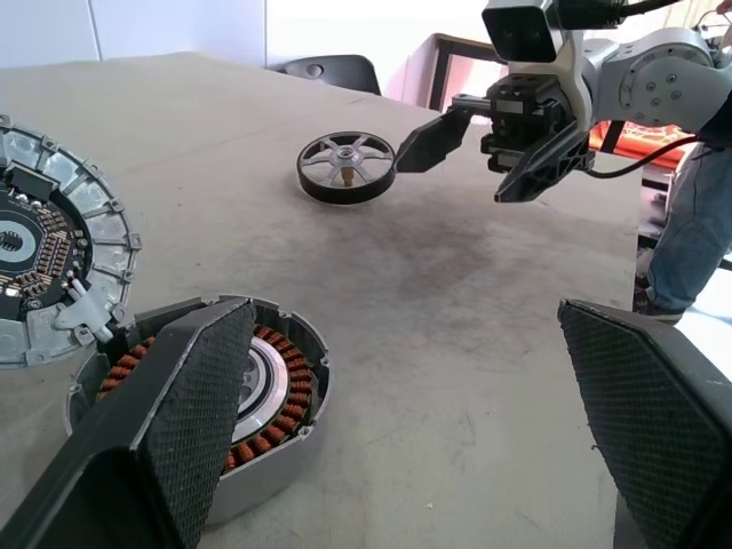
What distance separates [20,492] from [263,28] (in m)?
0.95

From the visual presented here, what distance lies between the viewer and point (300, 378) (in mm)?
179

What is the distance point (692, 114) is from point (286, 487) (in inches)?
13.49

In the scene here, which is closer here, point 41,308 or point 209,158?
point 41,308

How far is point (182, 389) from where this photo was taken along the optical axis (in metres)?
0.07

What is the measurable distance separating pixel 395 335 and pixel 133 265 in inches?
5.15

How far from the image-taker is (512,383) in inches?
8.77

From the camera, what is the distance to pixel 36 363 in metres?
0.14

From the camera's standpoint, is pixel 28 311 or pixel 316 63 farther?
pixel 316 63

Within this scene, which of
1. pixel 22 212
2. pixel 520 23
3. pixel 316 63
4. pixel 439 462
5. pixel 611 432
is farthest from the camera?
pixel 316 63

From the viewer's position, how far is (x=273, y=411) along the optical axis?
0.532 feet

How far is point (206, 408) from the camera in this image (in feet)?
0.25

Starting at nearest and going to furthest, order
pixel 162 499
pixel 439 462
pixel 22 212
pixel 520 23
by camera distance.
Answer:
1. pixel 162 499
2. pixel 22 212
3. pixel 439 462
4. pixel 520 23

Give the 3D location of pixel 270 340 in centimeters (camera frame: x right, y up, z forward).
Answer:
(-4.1, -2.7, 19.1)

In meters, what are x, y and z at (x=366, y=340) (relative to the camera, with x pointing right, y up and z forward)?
(0.000, -0.032, 0.233)

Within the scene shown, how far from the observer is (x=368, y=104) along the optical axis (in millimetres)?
650

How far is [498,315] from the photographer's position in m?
0.27

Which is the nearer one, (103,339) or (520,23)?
(103,339)

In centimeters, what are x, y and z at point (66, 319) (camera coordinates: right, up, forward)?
(-10.1, -1.4, 15.0)

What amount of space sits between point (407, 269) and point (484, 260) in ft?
0.20

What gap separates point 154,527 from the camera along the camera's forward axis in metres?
0.06

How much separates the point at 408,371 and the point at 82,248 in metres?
0.15

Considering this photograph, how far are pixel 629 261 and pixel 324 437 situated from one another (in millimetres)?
288
